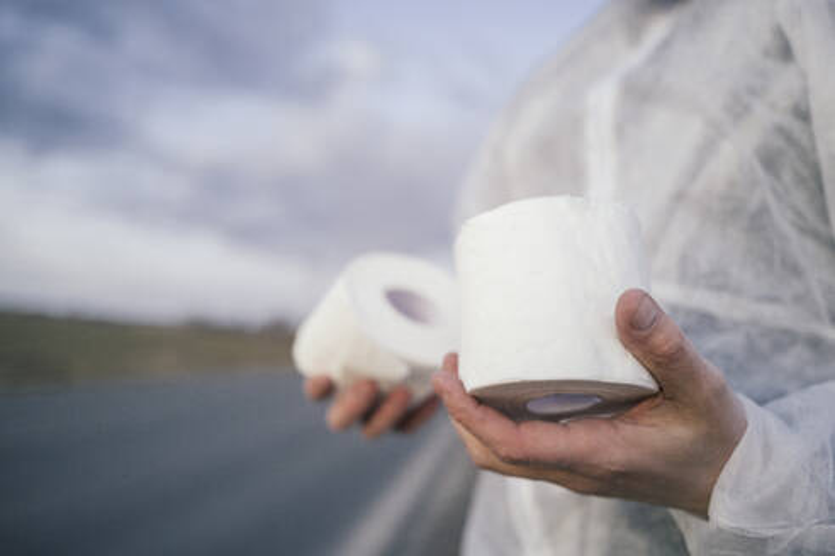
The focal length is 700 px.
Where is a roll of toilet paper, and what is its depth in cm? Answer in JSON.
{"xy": [550, 307], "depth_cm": 34.2}
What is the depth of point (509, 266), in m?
0.354
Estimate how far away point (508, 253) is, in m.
0.356
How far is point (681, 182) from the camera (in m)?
0.444
